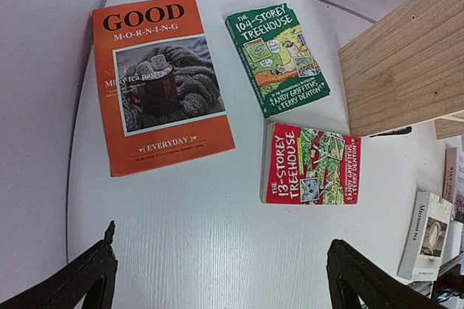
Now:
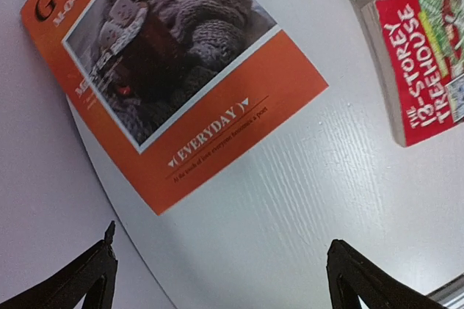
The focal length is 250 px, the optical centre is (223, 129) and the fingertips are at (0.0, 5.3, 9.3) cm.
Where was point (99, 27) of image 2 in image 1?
[141, 60]
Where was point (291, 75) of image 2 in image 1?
[221, 136]
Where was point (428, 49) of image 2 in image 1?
[295, 157]
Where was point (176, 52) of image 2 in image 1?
[174, 98]
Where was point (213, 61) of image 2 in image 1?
[189, 112]
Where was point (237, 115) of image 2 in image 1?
[187, 142]
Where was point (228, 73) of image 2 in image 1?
[193, 121]
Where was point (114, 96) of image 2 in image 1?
[128, 99]
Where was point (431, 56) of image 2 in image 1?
[295, 161]
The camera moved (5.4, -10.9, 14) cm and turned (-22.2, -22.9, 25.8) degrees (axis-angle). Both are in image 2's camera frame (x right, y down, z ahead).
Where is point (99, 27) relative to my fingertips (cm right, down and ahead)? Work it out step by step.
Match in image 1: (141, 60)
Lens distortion: too large to triangulate
Estimated depth ≈ 18.4 cm
Right of the camera ≈ -10.7 cm
Down from the camera ≈ -8.7 cm
From the fingertips = (right, down, depth) - fingertips = (-10.7, -8.7, 18.4) - (0.0, 5.3, 9.3) = (-10.7, -14.0, 9.1) cm
Would the fingertips close on that exact spot? no
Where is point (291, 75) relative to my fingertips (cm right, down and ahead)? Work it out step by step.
Match in image 1: (221, 136)
Lens distortion: small
Corrected for the turn = (221, 136) rotated by (22.2, 22.9, -25.8) degrees = (307, 9)
Parallax in y = 9 - 75 = -66 px
Pixels from centre = 9 - 129 = -120 px
Depth = (focal length * move down - pixels from centre * move ahead) / parallax = (250 * (-10.9) - (-120) * 14) / (-66) = (-2725 - (-1680)) / (-66) = -1045 / (-66) = 15.8 cm
Right of the camera ≈ 4.5 cm
Down from the camera ≈ -3.5 cm
From the fingertips = (right, down, depth) - fingertips = (4.5, -3.5, 15.8) - (0.0, 5.3, 9.3) = (4.5, -8.8, 6.5) cm
Would the fingertips close on that exact spot? no
